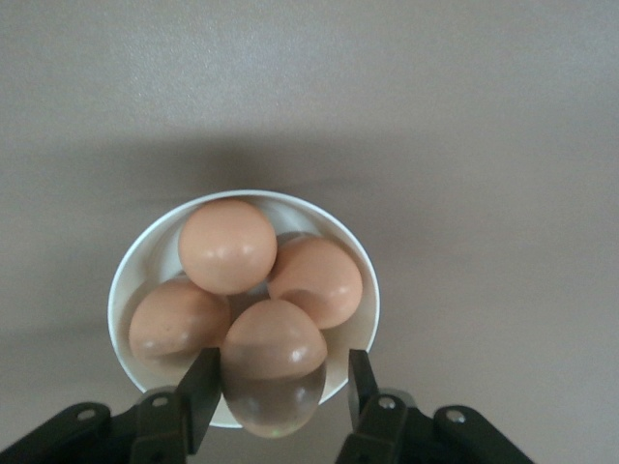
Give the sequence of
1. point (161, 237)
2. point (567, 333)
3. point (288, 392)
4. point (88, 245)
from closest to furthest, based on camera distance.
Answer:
1. point (288, 392)
2. point (161, 237)
3. point (88, 245)
4. point (567, 333)

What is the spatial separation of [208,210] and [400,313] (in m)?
0.14

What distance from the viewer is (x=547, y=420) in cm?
28.1

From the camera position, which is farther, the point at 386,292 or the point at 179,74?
the point at 386,292

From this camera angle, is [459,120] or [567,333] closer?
[459,120]

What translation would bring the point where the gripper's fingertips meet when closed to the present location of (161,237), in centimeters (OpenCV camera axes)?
(-5.7, -5.8, 0.3)

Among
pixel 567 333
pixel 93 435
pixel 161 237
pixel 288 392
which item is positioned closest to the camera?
pixel 93 435

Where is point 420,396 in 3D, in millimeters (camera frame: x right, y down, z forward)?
(74, 111, 253)

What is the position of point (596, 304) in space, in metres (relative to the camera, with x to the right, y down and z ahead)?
(0.196, 0.049, 0.256)

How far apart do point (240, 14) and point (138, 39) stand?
0.05 m

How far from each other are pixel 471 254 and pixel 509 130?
2.94 inches

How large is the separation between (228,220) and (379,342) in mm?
135

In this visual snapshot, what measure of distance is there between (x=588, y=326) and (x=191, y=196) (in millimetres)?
278

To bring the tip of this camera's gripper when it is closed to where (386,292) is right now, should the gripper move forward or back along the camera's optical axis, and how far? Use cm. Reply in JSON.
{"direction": "forward", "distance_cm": 6.2}

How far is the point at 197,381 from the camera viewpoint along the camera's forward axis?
13.0cm

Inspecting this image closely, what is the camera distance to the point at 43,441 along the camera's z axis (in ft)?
0.32

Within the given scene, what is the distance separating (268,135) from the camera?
0.19m

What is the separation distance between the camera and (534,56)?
19.8 centimetres

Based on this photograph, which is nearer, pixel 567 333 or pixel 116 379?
pixel 116 379

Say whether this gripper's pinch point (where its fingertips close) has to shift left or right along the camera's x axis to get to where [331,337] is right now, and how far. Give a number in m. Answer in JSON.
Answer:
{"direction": "right", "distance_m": 0.021}

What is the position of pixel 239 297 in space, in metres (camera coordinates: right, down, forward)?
(-0.035, 0.031, 0.182)

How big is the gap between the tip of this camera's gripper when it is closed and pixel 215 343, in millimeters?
34

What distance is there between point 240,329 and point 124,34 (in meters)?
0.14

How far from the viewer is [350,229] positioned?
8.27 inches

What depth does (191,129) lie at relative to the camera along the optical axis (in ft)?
0.59

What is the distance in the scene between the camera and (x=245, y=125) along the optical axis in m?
0.18

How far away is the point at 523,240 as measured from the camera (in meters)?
0.23
